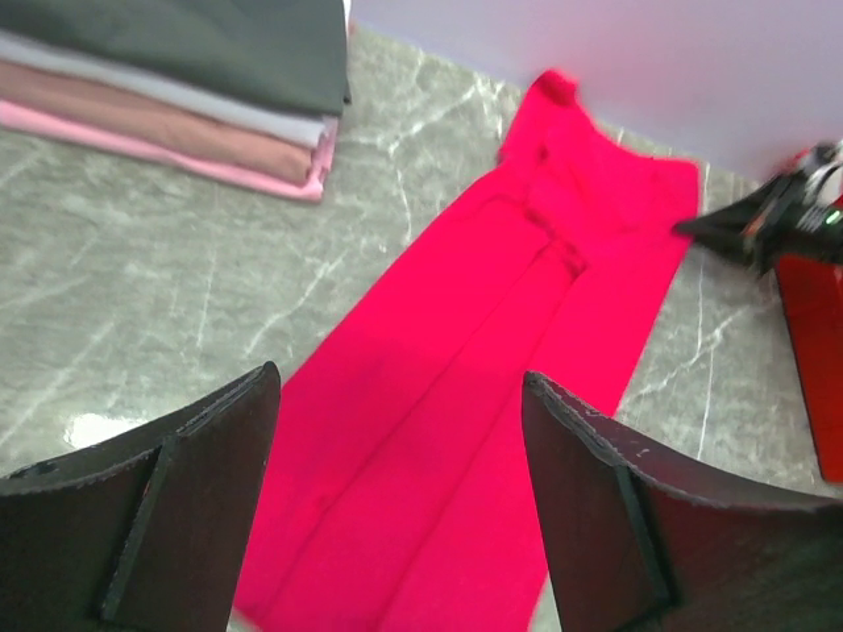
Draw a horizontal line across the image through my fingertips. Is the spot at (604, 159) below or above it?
The spot at (604, 159) appears above the fingertips in the image.

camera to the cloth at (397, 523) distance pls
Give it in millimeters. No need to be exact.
The camera is 384 mm from the cloth at (397, 523).

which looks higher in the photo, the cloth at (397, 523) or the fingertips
In the photo, the fingertips appear higher than the cloth at (397, 523).

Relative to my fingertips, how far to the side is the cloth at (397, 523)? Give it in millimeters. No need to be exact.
Maybe 11 mm left.

